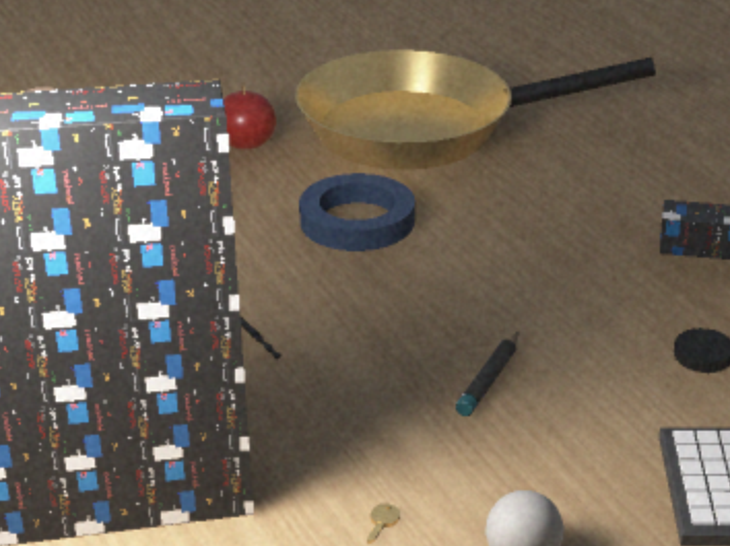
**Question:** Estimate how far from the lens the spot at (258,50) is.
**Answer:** 1885 mm

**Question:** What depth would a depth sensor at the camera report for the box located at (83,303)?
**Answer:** 1030 mm

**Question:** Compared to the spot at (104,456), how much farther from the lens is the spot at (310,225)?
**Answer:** 386 mm

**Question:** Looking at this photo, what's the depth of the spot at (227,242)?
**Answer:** 1022 mm

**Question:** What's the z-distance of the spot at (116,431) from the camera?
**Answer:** 1090 mm

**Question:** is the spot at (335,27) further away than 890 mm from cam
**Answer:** Yes

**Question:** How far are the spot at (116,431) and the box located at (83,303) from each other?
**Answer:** 111 mm

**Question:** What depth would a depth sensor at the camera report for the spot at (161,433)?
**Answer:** 1098 mm

